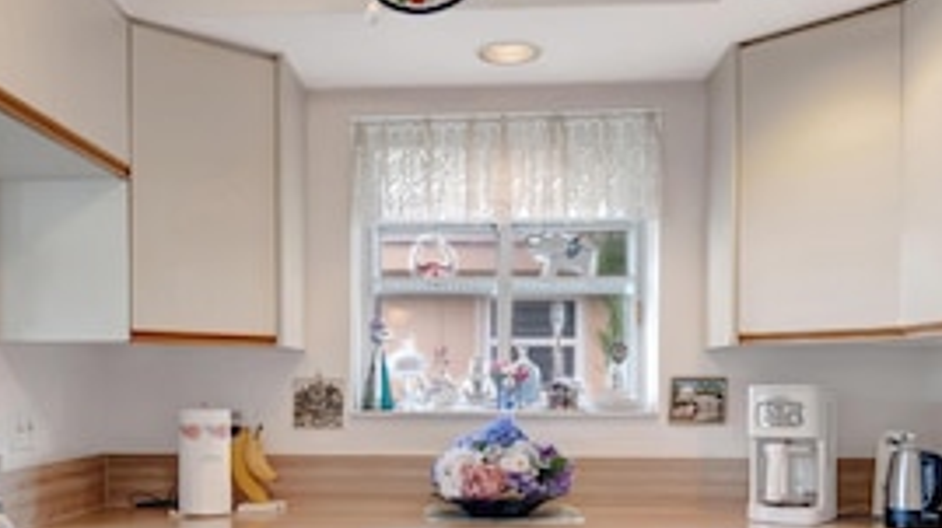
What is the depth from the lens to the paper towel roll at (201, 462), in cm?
253.3
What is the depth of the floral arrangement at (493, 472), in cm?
245.1
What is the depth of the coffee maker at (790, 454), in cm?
240.0
